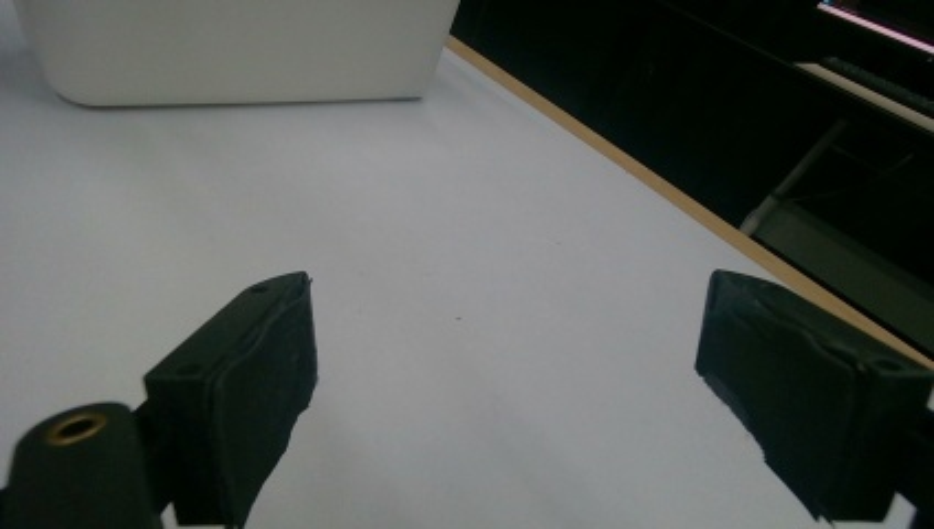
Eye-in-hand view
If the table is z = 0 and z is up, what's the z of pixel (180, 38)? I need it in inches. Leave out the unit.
2
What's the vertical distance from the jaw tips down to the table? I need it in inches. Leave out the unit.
4
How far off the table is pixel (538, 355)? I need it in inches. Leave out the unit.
0
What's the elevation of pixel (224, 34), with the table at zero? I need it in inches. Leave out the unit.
2
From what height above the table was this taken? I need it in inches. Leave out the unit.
7
